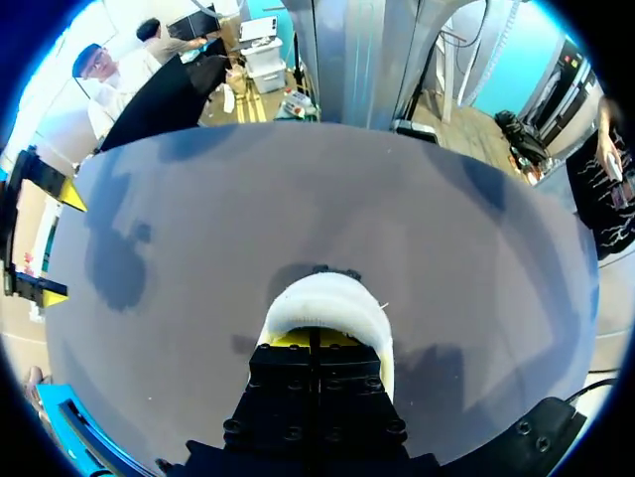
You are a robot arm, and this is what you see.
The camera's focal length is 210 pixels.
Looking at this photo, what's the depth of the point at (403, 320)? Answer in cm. 16.9cm, roughly.
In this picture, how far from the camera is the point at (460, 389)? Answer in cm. 13.8cm from the camera.
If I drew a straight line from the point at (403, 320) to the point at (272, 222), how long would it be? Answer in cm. It's about 15.7cm.
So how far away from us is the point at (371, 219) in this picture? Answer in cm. Approximately 20.1cm.
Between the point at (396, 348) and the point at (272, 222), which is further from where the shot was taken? Probably the point at (272, 222).
